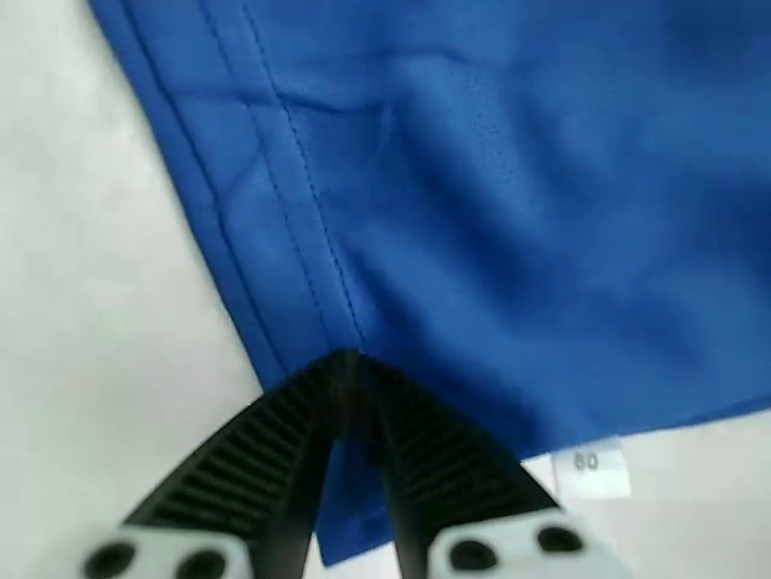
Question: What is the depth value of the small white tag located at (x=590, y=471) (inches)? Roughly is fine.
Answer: 5 in from the camera.

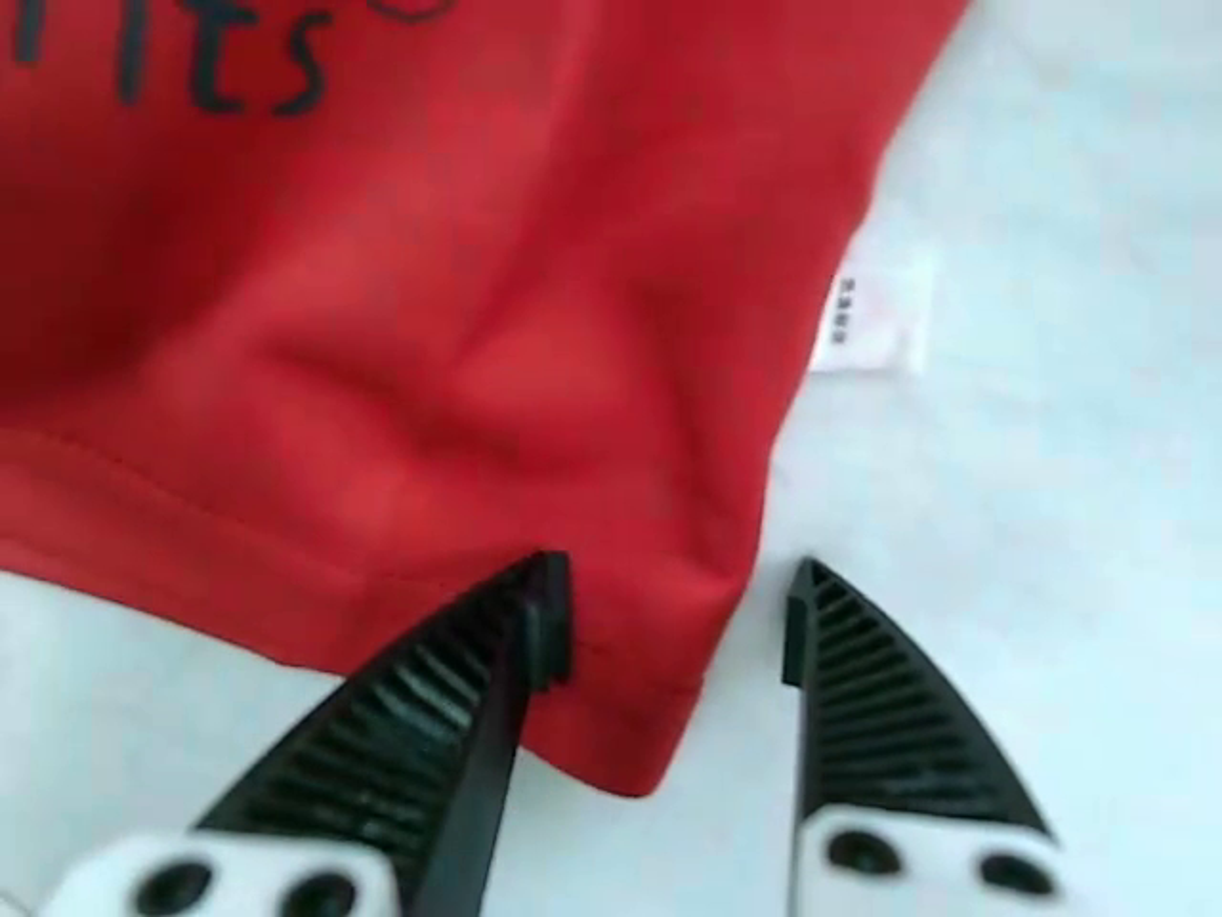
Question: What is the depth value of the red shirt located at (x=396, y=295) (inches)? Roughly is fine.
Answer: 5 in from the camera.

